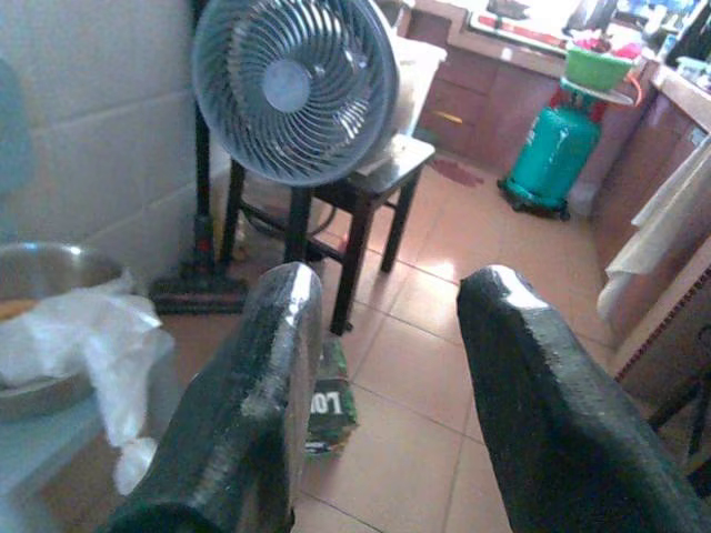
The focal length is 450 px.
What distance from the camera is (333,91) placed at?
0.512 meters

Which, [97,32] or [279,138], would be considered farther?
[97,32]

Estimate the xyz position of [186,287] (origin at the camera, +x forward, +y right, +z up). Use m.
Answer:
(1.038, -0.393, -0.065)

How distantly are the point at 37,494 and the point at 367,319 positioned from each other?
0.765m

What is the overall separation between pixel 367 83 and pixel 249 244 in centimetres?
76.7

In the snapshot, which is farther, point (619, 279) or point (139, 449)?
point (619, 279)

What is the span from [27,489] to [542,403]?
2.057 feet

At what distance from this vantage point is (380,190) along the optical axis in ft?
2.941

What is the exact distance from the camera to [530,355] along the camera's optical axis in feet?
0.219

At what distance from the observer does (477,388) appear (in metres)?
0.093

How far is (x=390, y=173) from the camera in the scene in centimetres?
97.1

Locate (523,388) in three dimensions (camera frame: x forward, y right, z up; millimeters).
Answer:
(67, 25, -19)

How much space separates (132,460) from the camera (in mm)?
558

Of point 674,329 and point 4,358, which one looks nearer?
point 4,358

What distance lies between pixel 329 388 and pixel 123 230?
51.1 centimetres

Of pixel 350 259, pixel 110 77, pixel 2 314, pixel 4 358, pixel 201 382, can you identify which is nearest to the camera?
pixel 201 382

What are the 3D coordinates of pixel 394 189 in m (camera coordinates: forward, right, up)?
(0.977, 0.082, 0.150)

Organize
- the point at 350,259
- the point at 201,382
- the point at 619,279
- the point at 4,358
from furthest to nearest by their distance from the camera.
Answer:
the point at 619,279 > the point at 350,259 > the point at 4,358 > the point at 201,382

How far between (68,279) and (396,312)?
0.769 meters

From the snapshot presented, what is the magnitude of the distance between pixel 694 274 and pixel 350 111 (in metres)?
0.891

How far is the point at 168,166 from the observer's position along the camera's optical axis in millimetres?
943

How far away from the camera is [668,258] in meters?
1.142

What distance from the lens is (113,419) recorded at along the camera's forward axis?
0.523 m
